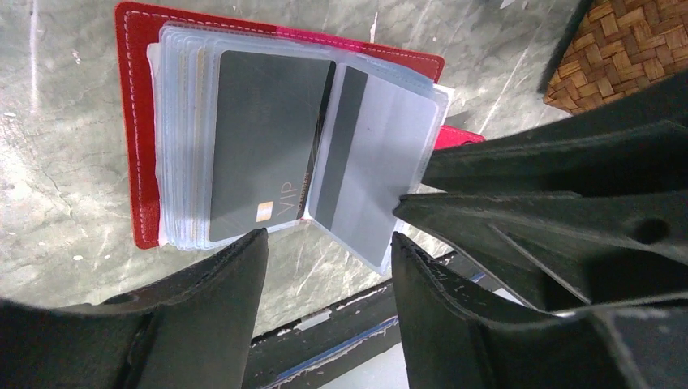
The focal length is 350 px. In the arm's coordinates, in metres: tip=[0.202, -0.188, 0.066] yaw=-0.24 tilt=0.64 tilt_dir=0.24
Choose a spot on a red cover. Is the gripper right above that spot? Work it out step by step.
Red cover: pixel (139, 18)
Where the gripper would land: (288, 193)
Offset right in the picture: about -0.044 m
Offset up in the picture: about 0.082 m
Picture right, in the arm's axes = (cos(yaw), sin(yaw)) = (cos(-0.24), sin(-0.24)) = (0.971, -0.238)
Picture up, in the arm's axes = (-sin(yaw), cos(yaw)) = (0.238, 0.971)
Move = offset right * picture right + offset up * picture up = -0.044 * (0.971, -0.238) + 0.082 * (0.238, 0.971) = (-0.023, 0.090) m
Goal = tip + move = (0.202, -0.188) + (-0.023, 0.090) = (0.179, -0.098) m
Length of the move = sqrt((-0.023)^2 + 0.090^2) = 0.093 m
Lined up (within 0.02 m)? 0.093 >= 0.02, so no
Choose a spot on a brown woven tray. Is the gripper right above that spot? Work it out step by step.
Brown woven tray: pixel (626, 52)
Where the gripper would land: (288, 193)
Offset right in the picture: about 0.224 m
Offset up in the picture: about 0.051 m
Picture right, in the arm's axes = (cos(yaw), sin(yaw)) = (cos(-0.24), sin(-0.24)) = (0.971, -0.238)
Picture up, in the arm's axes = (-sin(yaw), cos(yaw)) = (0.238, 0.971)
Move = offset right * picture right + offset up * picture up = 0.224 * (0.971, -0.238) + 0.051 * (0.238, 0.971) = (0.230, -0.004) m
Goal = tip + move = (0.202, -0.188) + (0.230, -0.004) = (0.432, -0.192) m
Length of the move = sqrt(0.230^2 + (-0.004)^2) = 0.230 m
Lined up (within 0.02 m)? 0.230 >= 0.02, so no
